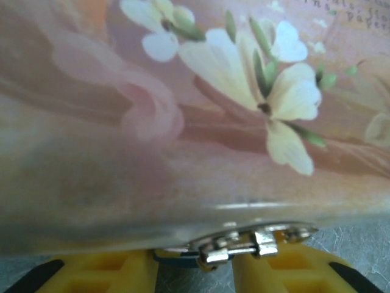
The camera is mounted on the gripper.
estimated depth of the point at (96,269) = 6.2cm
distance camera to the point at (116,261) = 6.9cm
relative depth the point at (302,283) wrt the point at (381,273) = -8.6cm
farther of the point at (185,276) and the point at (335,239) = The point at (335,239)
